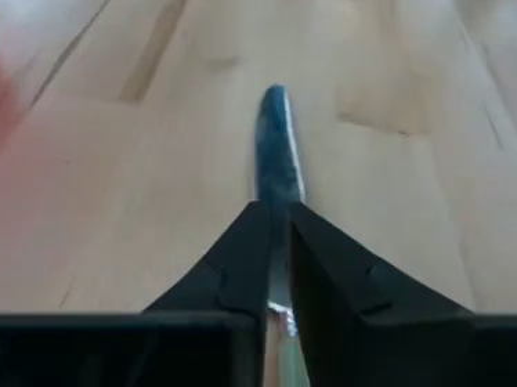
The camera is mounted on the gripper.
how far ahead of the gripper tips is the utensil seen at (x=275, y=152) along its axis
Moving straight along its axis, the tool tip reaches the level of the utensil seen at (x=275, y=152) after 7 centimeters.
